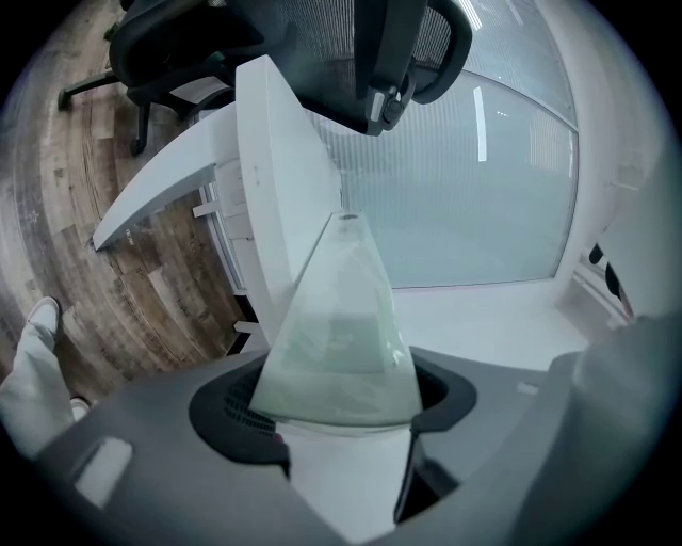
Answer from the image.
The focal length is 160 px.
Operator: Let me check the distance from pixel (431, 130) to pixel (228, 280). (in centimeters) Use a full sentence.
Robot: Pixel (431, 130) and pixel (228, 280) are 136.2 centimetres apart.
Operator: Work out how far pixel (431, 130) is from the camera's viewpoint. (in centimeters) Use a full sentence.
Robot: The estimated depth of pixel (431, 130) from the camera is 46.4 centimetres.
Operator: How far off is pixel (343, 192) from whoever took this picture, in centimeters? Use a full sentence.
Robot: The camera is separated from pixel (343, 192) by 61.7 centimetres.
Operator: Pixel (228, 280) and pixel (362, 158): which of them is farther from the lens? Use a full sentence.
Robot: Between pixel (228, 280) and pixel (362, 158), the more distant from the lens is pixel (228, 280).
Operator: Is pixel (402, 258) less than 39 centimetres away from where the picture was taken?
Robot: No
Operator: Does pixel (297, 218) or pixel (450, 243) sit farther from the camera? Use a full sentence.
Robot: Given pixel (297, 218) and pixel (450, 243), the farther one from the lens is pixel (450, 243).
